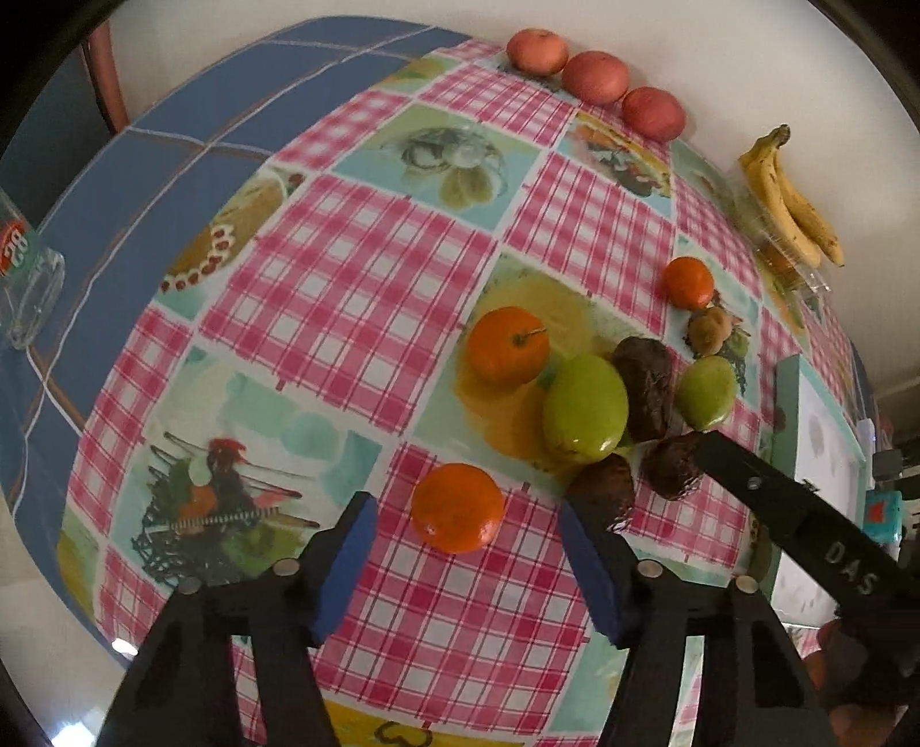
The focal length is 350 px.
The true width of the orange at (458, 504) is 34 millimetres.
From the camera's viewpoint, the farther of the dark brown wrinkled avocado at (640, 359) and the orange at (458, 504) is the dark brown wrinkled avocado.
